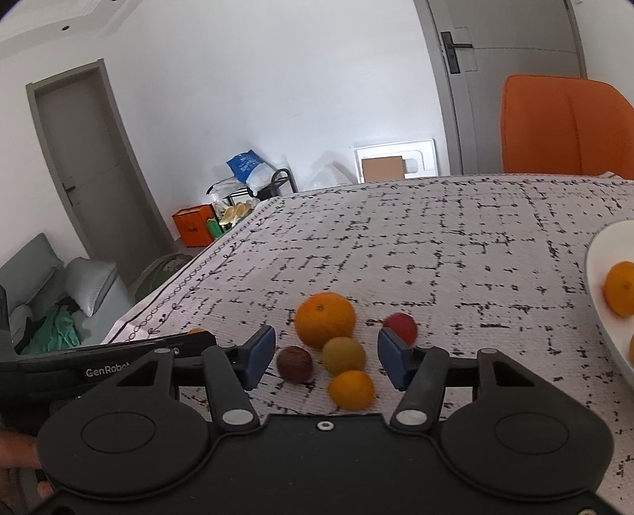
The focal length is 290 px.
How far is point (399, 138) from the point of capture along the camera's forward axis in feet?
4.97

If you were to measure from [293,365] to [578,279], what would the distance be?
232 millimetres

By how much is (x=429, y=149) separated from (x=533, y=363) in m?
1.55

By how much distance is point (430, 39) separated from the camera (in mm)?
1110

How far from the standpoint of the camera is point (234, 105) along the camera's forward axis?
174.2 centimetres

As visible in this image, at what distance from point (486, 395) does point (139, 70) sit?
2.83 metres

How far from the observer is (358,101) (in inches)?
58.10

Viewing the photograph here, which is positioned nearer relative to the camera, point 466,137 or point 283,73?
point 466,137

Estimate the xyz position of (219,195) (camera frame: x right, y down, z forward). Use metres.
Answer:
(-0.726, -0.455, 1.897)

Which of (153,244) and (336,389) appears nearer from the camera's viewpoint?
(336,389)

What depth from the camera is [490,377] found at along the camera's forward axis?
0.223 feet

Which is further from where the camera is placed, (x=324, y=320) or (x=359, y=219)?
(x=359, y=219)

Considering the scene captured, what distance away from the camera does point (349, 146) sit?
1658 mm

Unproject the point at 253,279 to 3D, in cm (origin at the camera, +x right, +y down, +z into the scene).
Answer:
(-7.7, 1.8, 30.9)

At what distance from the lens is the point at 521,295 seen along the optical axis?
0.19 meters

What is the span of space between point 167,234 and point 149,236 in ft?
0.60

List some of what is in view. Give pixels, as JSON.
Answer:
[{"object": "white bowl", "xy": [602, 254]}]

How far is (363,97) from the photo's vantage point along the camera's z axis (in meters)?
1.45
